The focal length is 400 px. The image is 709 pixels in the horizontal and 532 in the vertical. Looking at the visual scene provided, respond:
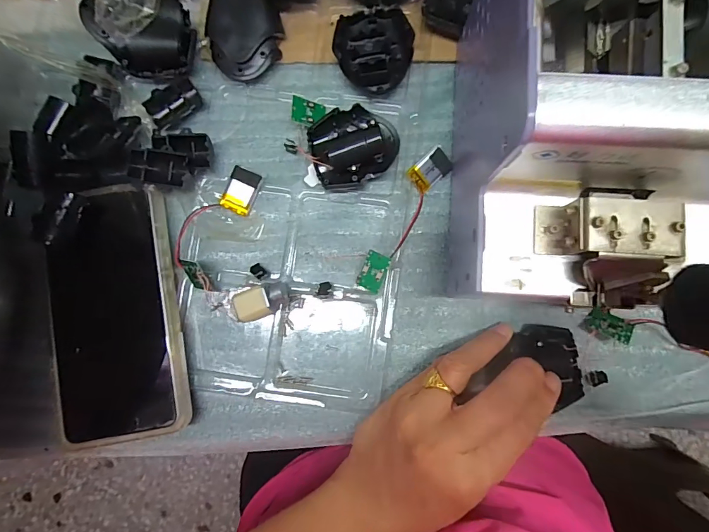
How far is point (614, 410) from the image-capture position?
267mm

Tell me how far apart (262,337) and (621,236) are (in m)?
0.218

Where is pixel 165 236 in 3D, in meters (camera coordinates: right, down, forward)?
(-0.128, -0.020, 0.277)

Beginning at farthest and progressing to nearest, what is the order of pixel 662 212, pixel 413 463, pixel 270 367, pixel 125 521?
pixel 125 521 → pixel 270 367 → pixel 413 463 → pixel 662 212

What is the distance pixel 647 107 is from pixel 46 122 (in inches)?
13.86

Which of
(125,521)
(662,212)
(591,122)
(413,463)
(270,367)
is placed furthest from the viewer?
(125,521)

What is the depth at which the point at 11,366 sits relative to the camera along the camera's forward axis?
263 mm

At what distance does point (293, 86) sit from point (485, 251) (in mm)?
189

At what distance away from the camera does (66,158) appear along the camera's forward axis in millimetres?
288

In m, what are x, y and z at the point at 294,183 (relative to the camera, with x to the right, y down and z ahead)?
(-0.042, -0.059, 0.288)

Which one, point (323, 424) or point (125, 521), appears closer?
point (323, 424)

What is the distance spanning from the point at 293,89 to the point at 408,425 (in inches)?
9.45

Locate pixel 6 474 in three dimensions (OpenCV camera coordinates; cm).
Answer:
(-88.1, 52.9, 105.0)

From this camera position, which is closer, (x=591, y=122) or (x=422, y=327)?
(x=591, y=122)

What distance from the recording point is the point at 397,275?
0.279 metres

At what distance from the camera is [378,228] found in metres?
0.285

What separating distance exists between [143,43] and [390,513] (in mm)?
328

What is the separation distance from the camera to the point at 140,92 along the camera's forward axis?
29.9 cm

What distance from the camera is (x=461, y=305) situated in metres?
0.282

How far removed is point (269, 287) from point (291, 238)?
0.041 meters

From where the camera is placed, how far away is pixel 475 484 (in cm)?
20.6

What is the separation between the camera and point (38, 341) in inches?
11.25

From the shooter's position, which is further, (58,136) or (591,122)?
(58,136)
